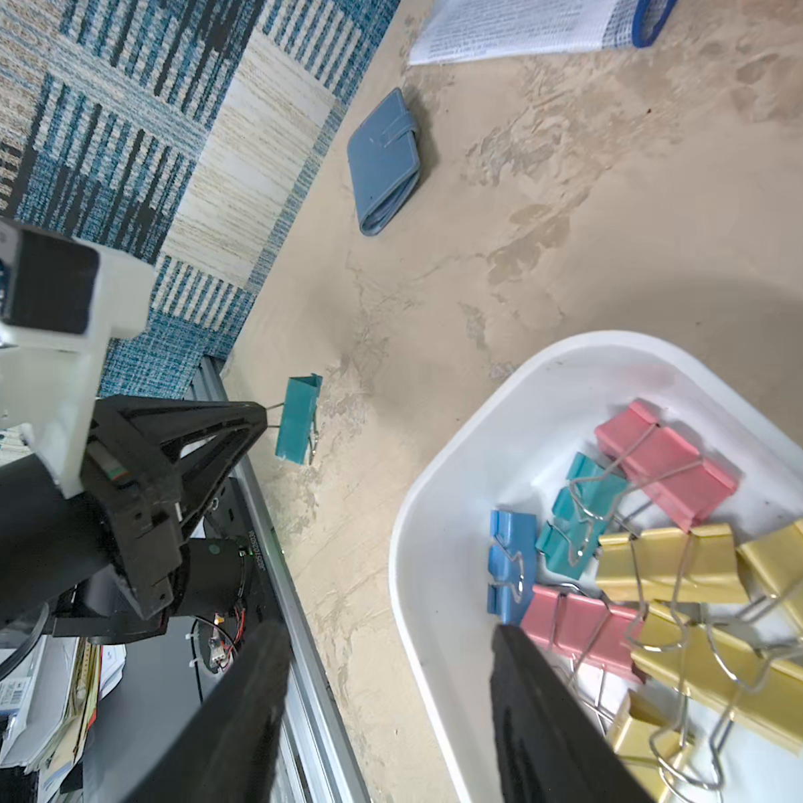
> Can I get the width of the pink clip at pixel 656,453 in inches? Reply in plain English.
About 1.0 in.
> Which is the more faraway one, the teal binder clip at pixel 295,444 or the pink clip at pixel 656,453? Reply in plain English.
Farther: the teal binder clip
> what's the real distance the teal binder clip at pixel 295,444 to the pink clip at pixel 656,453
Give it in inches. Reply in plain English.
That's roughly 7.3 in.
